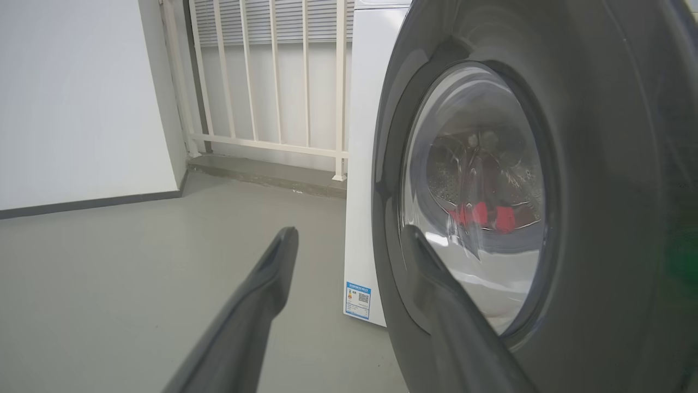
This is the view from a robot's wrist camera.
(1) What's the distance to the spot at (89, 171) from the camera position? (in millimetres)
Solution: Its depth is about 1073 millimetres.
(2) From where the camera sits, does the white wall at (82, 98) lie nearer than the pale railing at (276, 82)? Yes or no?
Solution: yes
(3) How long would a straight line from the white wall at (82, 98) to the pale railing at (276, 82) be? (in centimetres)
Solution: About 76.2 centimetres.
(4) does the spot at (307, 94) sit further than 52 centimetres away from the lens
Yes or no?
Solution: yes
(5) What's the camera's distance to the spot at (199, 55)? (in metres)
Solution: Roughly 1.326 metres.
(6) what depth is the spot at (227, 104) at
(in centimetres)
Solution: Its depth is about 140.2 centimetres.
